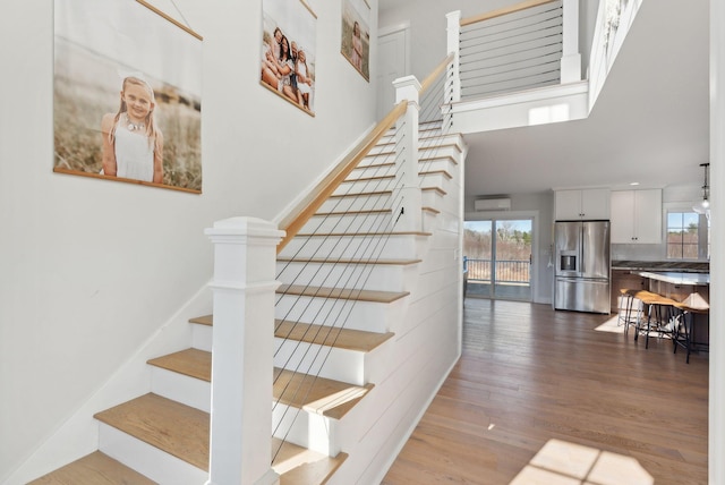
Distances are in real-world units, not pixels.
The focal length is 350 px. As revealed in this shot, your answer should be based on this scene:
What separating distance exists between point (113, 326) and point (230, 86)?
5.60 feet

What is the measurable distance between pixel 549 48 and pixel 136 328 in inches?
237

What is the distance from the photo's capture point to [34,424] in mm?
1503

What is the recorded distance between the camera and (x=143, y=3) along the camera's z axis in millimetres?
1881

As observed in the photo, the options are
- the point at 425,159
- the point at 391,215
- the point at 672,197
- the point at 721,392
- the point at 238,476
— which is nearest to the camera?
the point at 721,392

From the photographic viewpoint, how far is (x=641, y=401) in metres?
2.72

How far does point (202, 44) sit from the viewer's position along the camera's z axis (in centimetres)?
223

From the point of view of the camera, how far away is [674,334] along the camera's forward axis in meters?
4.21

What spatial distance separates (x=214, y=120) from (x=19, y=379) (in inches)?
67.2

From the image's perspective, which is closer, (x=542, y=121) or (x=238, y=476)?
(x=238, y=476)

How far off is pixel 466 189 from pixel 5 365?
6.91 metres

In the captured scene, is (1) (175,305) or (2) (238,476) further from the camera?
(1) (175,305)

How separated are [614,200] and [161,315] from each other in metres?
7.52

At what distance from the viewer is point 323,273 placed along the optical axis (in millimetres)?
2338

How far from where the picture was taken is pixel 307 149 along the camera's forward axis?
3342 mm

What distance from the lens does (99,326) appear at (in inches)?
68.5

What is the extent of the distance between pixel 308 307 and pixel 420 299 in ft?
2.58

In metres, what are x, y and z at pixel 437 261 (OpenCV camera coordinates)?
(0.60, 0.15, 2.79)

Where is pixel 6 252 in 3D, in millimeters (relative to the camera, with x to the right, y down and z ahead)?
(-1434, 39, 1404)

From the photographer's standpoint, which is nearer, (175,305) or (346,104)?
(175,305)

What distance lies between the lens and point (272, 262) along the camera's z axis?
104cm

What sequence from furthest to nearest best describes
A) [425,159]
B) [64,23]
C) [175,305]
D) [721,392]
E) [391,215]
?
[425,159] > [391,215] > [175,305] > [64,23] > [721,392]

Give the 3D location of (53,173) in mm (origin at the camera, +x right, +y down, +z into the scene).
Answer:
(-1379, -306, 1559)
